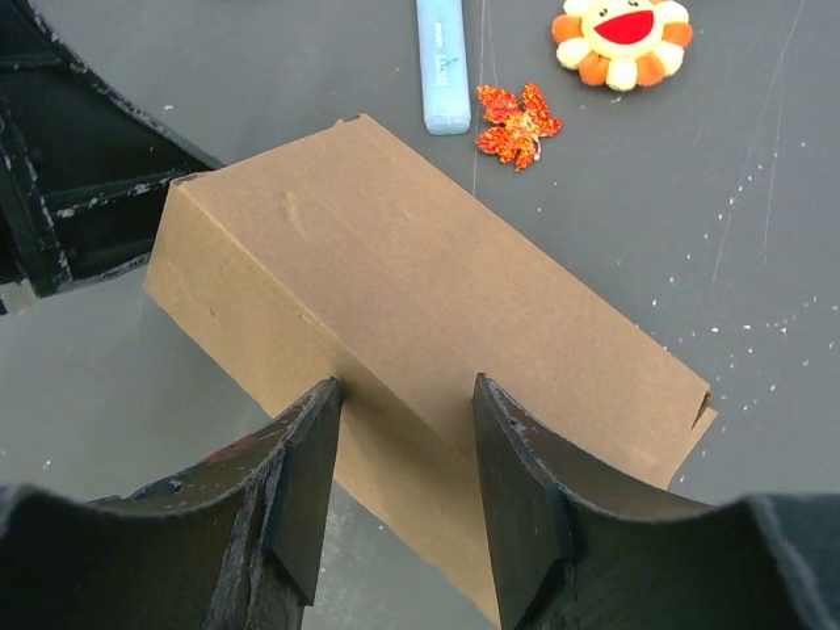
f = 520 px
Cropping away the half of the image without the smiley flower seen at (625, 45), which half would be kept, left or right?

Right

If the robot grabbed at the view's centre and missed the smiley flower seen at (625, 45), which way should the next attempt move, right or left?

Right

